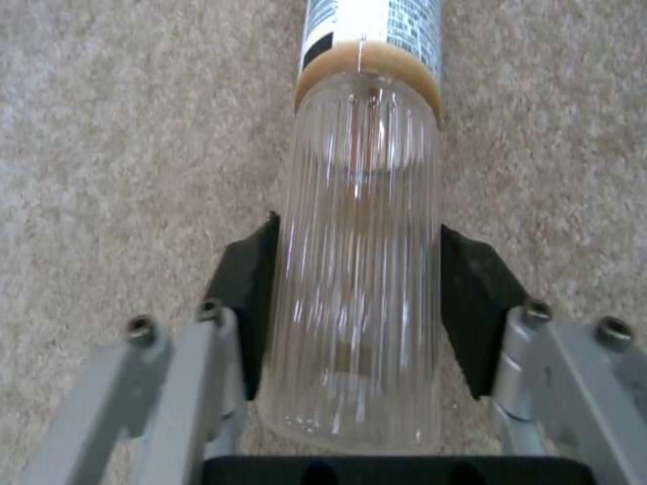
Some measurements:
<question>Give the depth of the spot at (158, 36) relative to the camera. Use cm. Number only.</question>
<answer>16.1</answer>
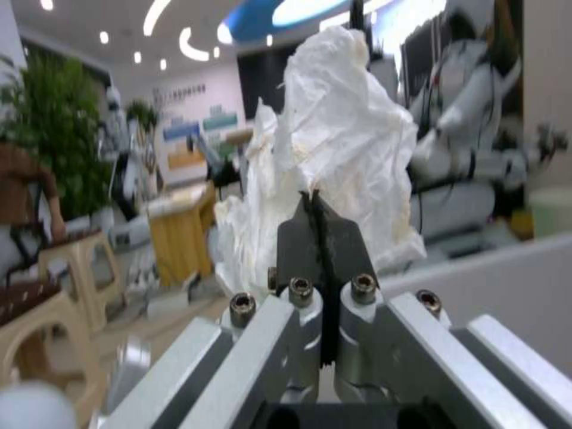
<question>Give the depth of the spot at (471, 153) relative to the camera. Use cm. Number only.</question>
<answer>107.5</answer>
